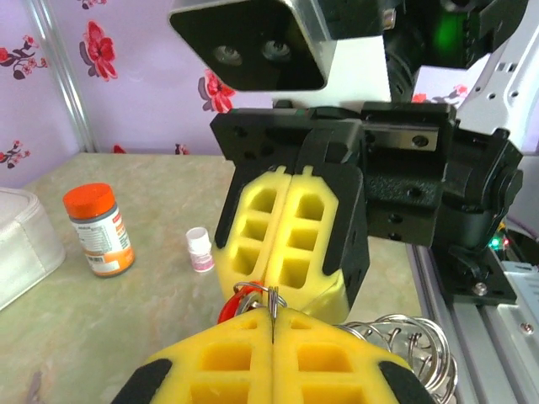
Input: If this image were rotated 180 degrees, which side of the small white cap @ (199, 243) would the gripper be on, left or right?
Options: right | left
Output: left
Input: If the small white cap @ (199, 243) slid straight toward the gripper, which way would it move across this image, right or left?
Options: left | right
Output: right
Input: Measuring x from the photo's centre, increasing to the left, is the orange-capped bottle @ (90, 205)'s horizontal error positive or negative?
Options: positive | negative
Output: positive
